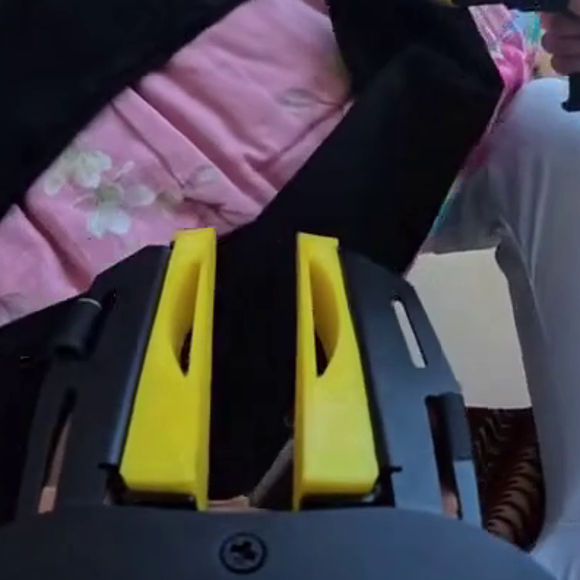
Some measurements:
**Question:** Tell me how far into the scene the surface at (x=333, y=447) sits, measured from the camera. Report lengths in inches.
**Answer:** Roughly 2.8 inches.

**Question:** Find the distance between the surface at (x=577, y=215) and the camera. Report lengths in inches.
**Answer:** I'd say 13.8 inches.

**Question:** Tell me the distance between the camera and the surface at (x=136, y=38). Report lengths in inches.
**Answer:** About 10.0 inches from the camera.

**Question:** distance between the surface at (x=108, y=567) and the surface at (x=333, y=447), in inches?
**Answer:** About 1.6 inches.

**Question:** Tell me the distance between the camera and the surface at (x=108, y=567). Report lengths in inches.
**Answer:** It's roughly 1.9 inches from the lens.

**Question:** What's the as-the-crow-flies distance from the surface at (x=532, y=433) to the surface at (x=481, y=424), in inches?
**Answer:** They're about 2.8 inches apart.

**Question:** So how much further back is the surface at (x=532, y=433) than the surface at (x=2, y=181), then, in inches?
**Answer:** The surface at (x=532, y=433) is 6.9 inches farther back.

